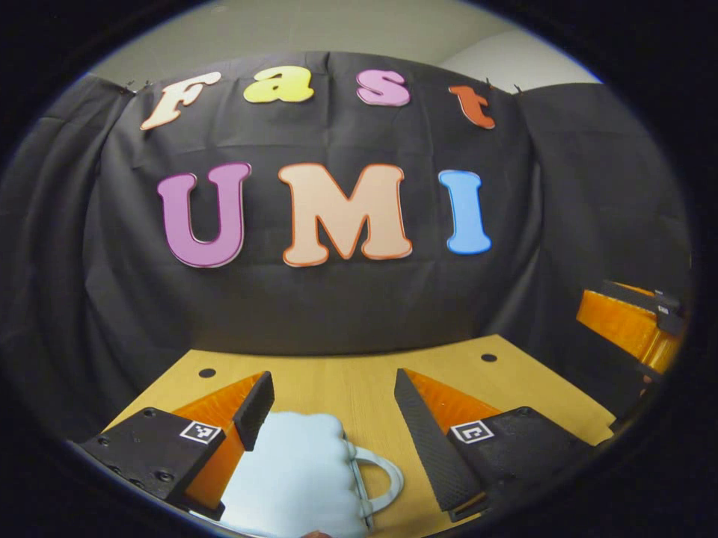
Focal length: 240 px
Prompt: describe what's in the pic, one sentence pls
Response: A fisheye view shows two black and orange gripper fingers over a wooden table with a pale blue handled object, in front of black fabric with colorful letters spelling "Fast UMI".

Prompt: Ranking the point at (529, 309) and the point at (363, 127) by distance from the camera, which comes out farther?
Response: point at (529, 309)

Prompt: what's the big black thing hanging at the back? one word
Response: Curtain

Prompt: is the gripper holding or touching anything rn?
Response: No, the fingers are open and don't appear to be gripping anything.

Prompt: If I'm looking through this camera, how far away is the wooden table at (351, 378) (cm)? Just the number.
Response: 55.3

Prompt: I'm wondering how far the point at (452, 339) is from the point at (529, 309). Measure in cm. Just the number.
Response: 35.2

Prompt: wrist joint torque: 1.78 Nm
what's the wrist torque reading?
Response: The wrist joint torque reads 1.78 Nm.

